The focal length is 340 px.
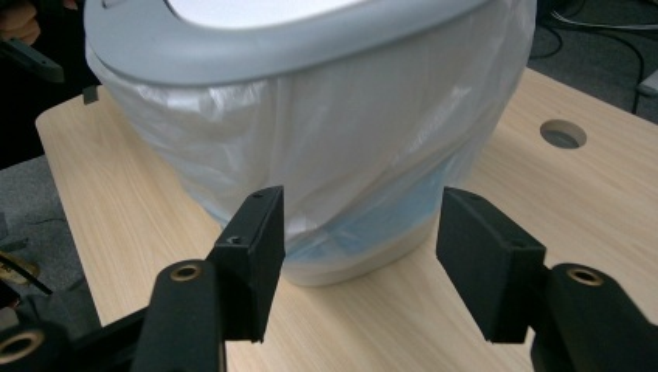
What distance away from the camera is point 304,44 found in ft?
0.379

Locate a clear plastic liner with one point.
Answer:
[326,146]

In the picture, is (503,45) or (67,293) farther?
(67,293)

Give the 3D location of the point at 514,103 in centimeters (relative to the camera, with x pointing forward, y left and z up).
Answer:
(43.8, -24.3, 10.8)

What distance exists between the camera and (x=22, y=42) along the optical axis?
11.84 inches

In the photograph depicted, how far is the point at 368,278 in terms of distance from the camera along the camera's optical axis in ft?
1.045

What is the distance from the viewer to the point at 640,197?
0.339 m

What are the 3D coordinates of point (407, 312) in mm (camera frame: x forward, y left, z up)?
(297, -70, -112)

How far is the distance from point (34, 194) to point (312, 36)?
1.697 meters

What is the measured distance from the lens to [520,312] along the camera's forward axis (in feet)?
0.244

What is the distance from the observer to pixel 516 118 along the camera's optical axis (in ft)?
1.383

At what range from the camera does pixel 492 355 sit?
0.886ft

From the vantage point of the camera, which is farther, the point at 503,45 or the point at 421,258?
the point at 421,258

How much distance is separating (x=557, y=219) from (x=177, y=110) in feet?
1.178

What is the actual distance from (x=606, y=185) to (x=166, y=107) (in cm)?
42.0

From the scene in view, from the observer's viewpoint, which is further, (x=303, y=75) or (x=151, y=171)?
(x=151, y=171)

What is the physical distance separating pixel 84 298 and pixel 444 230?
50.3 cm

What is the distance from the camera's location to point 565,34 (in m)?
1.715
